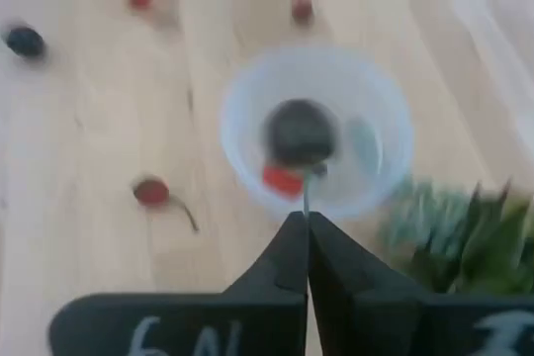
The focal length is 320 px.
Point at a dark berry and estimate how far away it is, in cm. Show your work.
Pixel: (24, 40)
Edges: (20, 55), (33, 30)
Size in pixels = √((33 − 20)² + (55 − 30)²) = 28 px
Physical size ≈ 2.3 cm
Depth = focal length × physical size / size in pixels = 320 × 2.3 / 28 = 26.3 cm
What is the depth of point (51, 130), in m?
0.244
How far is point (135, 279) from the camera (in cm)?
21.3
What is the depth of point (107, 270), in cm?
21.3
